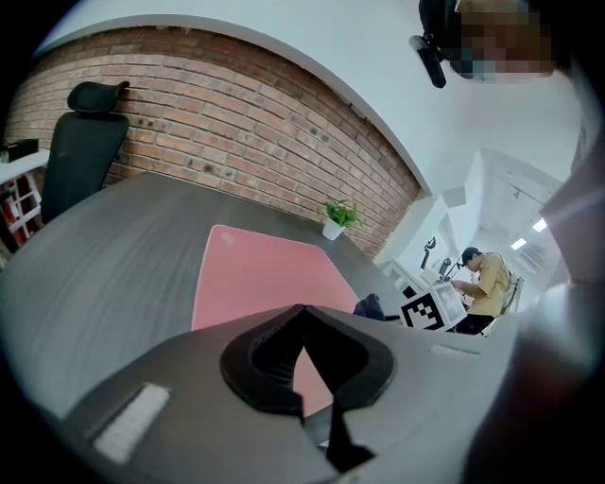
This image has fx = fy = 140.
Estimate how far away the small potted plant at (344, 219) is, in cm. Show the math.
True span ≈ 15.2 cm
Endpoints: (328, 218), (358, 220)
Span in pixels = √((358 - 328)² + (220 - 218)²) = 30 px
Distance from the camera = focal length · true span / span in pixels = 140 · 15.2 / 30 = 70.9 cm
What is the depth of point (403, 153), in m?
0.727
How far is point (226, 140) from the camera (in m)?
0.503
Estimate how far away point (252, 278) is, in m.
0.285
